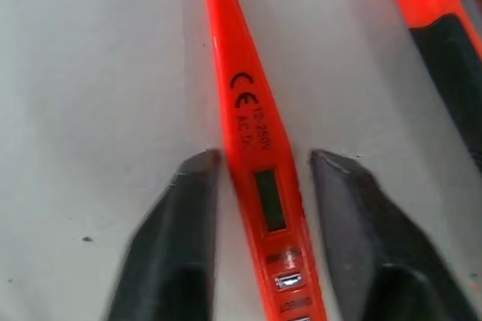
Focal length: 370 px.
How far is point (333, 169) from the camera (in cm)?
9.4
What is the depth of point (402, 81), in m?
0.101
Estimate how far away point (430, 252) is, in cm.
6.8
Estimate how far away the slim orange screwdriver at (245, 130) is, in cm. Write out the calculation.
Physical size ≈ 1.7 cm
Endpoints: (222, 137), (281, 121)
Apparent size = √((281 − 222)² + (137 − 121)²) = 61 px
Distance from the camera = focal length × physical size ÷ apparent size = 370 × 1.7 ÷ 61 = 10.3 cm
